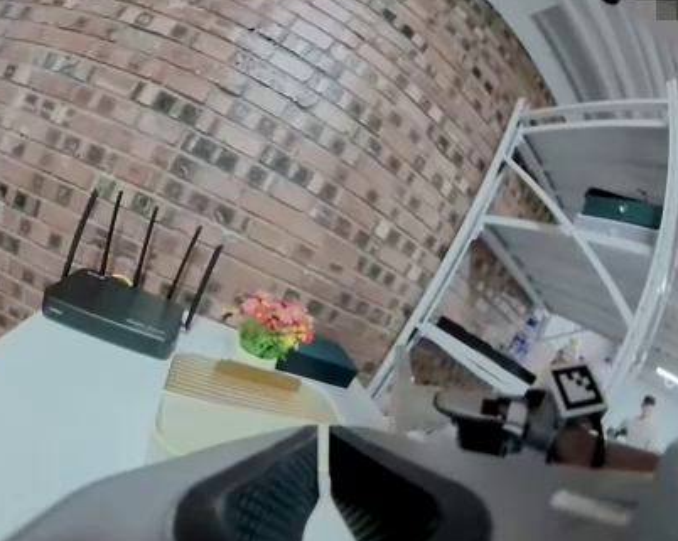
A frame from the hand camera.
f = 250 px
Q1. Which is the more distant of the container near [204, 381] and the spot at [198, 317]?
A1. the spot at [198, 317]

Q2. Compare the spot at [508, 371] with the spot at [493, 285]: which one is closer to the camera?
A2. the spot at [508, 371]

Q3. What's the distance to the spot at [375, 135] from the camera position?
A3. 69.1 centimeters

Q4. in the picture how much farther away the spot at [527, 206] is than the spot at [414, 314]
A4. 17.9 centimeters

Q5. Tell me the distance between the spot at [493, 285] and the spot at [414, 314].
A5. 46.1 centimeters

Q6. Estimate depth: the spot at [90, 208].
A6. 35.3 centimeters

